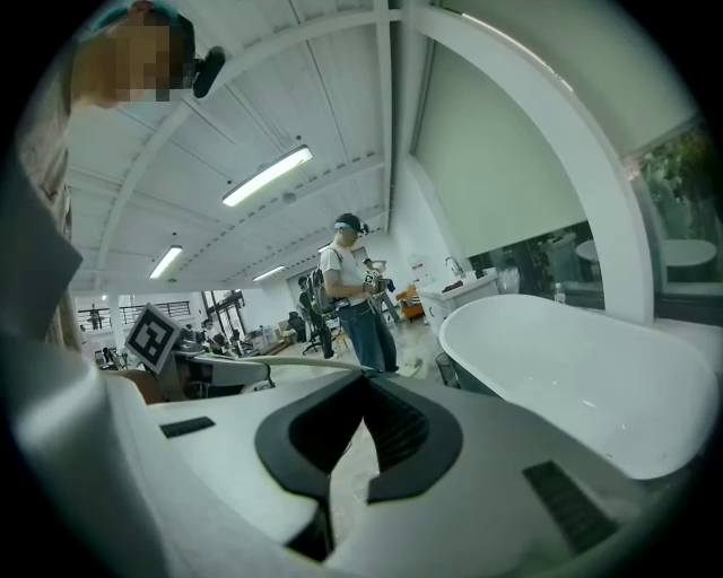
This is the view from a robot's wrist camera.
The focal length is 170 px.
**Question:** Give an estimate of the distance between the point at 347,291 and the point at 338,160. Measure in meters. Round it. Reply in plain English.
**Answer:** As the crow flies, the point at 347,291 to the point at 338,160 is 2.18m.

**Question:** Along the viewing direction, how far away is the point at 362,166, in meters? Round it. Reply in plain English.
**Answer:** The range from the camera to the point at 362,166 is 2.33m.

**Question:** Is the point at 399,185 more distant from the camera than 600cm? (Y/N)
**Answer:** N

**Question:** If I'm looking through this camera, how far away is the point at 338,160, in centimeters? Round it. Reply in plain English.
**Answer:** The point at 338,160 appears at a camera distance of 221cm.

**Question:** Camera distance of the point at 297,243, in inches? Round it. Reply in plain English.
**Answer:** The depth of the point at 297,243 is 180in.

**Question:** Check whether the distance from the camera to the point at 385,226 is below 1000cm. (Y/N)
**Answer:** Y

